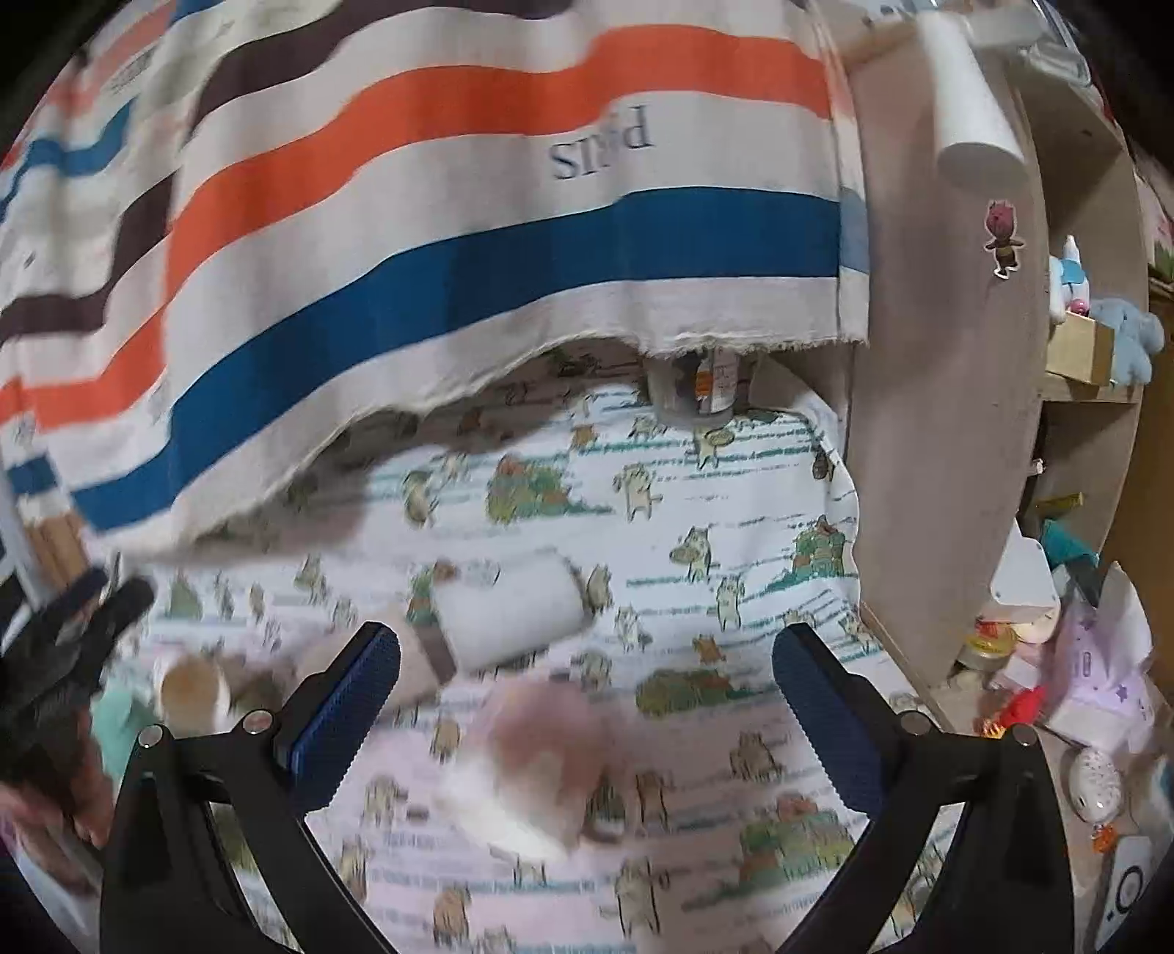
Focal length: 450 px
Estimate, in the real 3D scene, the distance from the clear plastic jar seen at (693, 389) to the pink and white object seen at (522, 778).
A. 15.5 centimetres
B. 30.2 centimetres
B
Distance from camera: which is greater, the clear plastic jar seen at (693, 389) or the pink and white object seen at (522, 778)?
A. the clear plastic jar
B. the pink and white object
A
